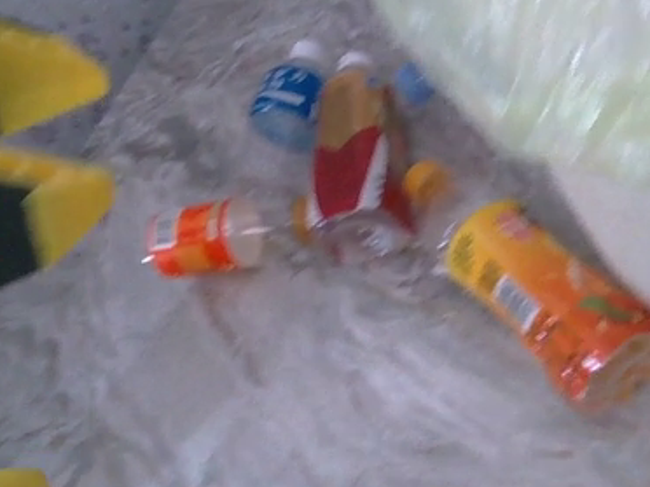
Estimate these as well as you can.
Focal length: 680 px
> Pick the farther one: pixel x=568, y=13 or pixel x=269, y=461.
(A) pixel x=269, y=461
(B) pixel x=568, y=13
(A)
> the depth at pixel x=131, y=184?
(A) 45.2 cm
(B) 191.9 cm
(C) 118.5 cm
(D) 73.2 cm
(D)
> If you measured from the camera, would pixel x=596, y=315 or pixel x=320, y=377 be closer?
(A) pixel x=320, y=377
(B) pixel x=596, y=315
(B)
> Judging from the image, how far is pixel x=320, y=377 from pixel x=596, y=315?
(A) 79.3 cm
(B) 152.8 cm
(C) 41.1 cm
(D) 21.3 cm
(D)
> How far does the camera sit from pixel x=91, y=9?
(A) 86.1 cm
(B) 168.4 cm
(A)
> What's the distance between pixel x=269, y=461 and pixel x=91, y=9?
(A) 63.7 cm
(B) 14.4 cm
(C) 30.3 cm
(A)
